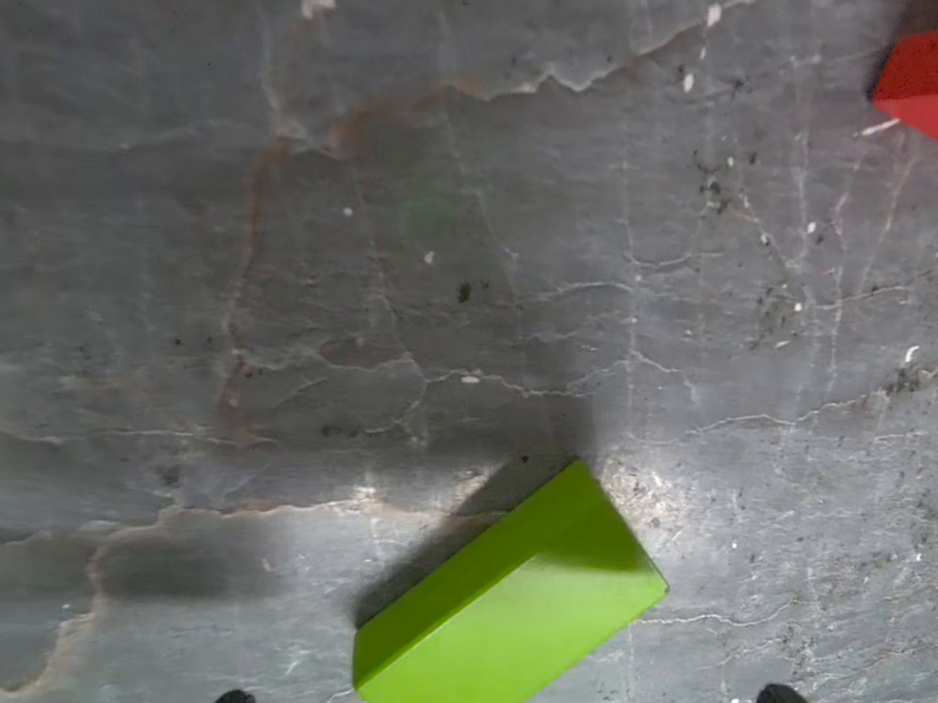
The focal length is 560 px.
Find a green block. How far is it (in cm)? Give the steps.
Position in the image: (507, 618)
Opposite edges: (453, 555), (551, 684)
Size in pixels = sqrt((551 - 453)^2 + (684 - 555)^2) = 162 px
True size ≈ 3.3 cm
Distance = focal length * true size / size in pixels = 560 * 3.3 / 162 = 11.4 cm
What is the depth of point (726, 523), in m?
0.13
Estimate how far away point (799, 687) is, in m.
0.16
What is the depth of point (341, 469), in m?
0.11
